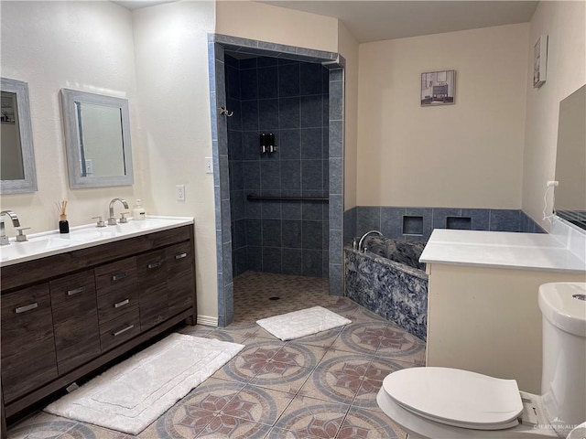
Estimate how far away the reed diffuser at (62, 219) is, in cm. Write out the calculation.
Opposite edges: (62, 200), (64, 234)
Real size ≈ 21.0 cm
Apparent size = √((64 − 62)² + (234 − 200)²) = 34 px
Focal length ≈ 410 px
Depth = focal length × real size ÷ apparent size = 410 × 21.0 ÷ 34 = 253.2 cm
